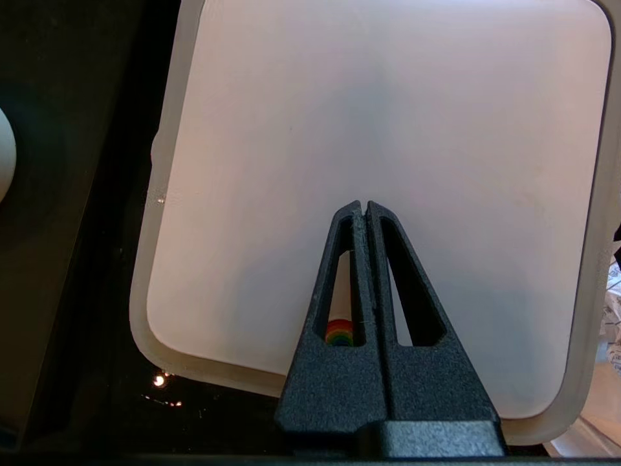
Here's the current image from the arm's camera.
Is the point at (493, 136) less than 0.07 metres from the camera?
no
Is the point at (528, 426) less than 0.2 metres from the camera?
yes
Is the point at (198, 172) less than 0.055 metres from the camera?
no
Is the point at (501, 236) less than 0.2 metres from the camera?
yes
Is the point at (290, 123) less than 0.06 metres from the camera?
no
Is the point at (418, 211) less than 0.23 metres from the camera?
yes
